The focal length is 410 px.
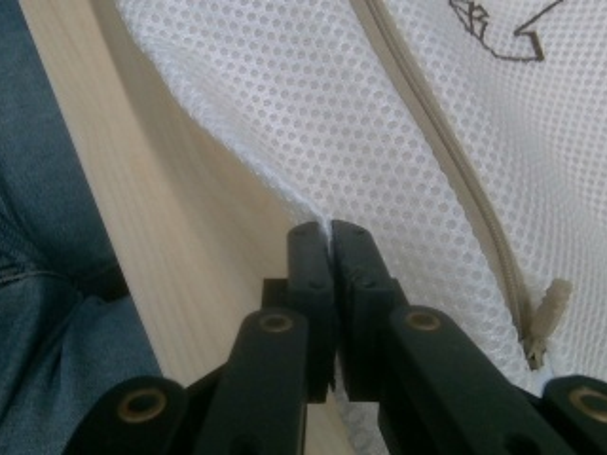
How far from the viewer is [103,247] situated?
0.890 feet

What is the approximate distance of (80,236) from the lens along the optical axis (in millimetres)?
261

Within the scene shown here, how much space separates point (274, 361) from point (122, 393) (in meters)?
0.022

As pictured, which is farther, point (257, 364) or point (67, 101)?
point (67, 101)

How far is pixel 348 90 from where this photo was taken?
13.7 centimetres

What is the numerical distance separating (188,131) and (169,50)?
3.9 cm

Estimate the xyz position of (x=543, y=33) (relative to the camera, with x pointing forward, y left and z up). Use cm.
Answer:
(18.4, -10.5, 8.6)

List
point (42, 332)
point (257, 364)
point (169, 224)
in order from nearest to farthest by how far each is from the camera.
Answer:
1. point (257, 364)
2. point (169, 224)
3. point (42, 332)

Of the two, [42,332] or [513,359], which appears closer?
[513,359]

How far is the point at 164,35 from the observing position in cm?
14.6

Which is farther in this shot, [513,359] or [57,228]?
[57,228]

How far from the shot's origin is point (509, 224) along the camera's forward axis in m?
0.147

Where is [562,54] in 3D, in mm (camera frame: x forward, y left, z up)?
(183, -113, 76)

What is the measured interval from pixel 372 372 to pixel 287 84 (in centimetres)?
10.2

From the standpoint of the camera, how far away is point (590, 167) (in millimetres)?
176

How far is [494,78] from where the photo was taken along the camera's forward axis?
0.176m

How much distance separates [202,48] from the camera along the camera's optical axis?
0.478ft

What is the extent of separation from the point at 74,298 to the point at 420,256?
23.2 centimetres

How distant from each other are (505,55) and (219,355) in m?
0.173

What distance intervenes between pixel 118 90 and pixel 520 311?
18.8 cm

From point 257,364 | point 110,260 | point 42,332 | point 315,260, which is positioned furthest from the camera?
point 110,260

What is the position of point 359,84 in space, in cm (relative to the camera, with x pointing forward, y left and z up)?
(13.6, -1.8, 4.7)

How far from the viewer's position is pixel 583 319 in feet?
0.506
